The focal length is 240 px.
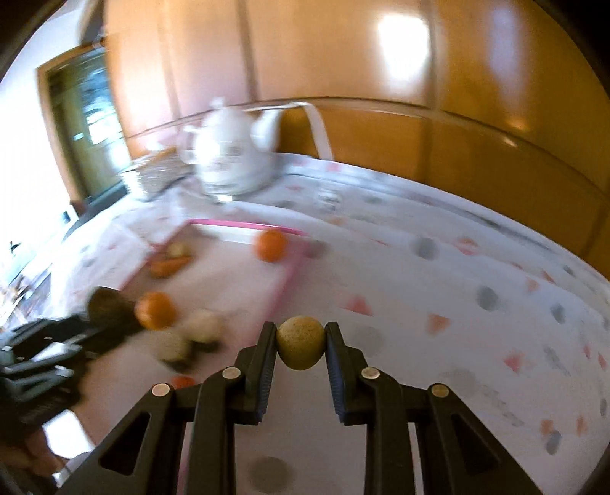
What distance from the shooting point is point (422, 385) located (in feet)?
0.517

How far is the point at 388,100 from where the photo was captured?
1.005 feet

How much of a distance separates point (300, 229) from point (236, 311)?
141 millimetres

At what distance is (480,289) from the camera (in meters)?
0.217

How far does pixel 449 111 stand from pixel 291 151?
340 mm

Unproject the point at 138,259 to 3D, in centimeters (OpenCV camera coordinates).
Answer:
(-25.9, -0.9, 31.3)

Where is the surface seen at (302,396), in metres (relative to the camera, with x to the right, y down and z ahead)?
(0.002, 0.102, 0.162)

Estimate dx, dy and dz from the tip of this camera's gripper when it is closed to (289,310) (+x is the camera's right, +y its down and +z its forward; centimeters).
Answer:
(-1.1, 0.7, 9.2)

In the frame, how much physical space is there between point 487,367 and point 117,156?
4306 mm

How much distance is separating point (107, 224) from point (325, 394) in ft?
2.059

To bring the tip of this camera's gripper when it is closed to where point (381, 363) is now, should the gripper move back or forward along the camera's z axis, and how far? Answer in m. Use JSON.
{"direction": "forward", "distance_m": 0.047}

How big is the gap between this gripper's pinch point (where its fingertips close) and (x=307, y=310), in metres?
0.092

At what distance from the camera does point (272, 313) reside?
0.658 ft

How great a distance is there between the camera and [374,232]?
0.288 m

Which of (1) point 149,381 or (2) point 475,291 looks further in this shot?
(2) point 475,291

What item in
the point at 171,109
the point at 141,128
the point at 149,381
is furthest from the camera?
the point at 141,128

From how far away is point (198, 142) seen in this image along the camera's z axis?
14.39 inches

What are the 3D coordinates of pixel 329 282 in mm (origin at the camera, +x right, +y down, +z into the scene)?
(31, 18, 244)

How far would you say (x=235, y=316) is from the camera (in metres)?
0.219

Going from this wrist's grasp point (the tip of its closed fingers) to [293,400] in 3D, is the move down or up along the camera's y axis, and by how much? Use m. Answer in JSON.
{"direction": "down", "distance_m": 0.068}

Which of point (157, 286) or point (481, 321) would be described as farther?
point (157, 286)

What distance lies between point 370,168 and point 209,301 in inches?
14.38

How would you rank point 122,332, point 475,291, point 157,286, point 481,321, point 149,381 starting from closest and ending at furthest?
point 122,332 → point 149,381 → point 481,321 → point 475,291 → point 157,286

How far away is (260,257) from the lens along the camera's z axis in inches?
10.19

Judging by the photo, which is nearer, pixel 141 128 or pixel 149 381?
pixel 149 381

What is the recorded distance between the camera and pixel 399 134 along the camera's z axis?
13.13 inches

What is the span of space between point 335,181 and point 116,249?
44.3 cm
